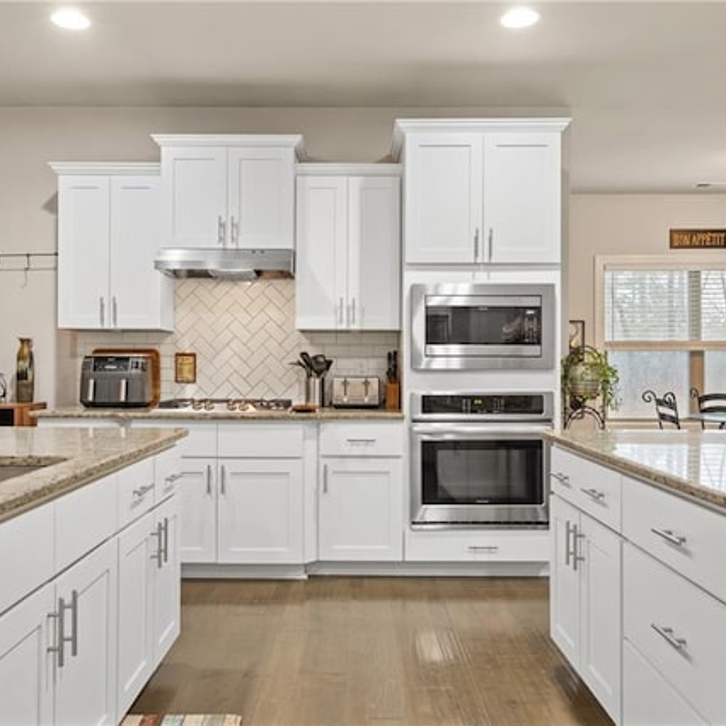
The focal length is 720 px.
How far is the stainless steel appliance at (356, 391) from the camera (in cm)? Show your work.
Edges: (330, 391), (382, 392)
Physical span ≈ 30.4 cm
Apparent span = √((382 - 330)² + (392 - 391)²) = 52 px
Distance = focal length × physical span / apparent span = 720 × 30.4 / 52 = 420.9 cm
